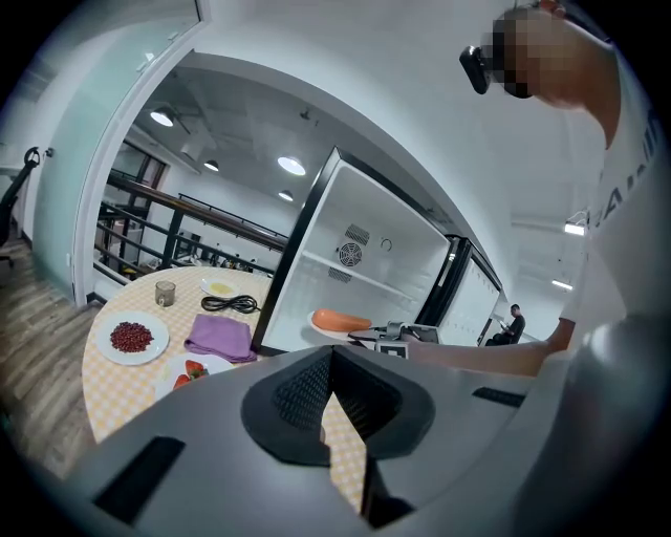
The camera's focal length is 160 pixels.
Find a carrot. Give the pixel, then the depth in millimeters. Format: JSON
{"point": [341, 321], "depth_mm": 368}
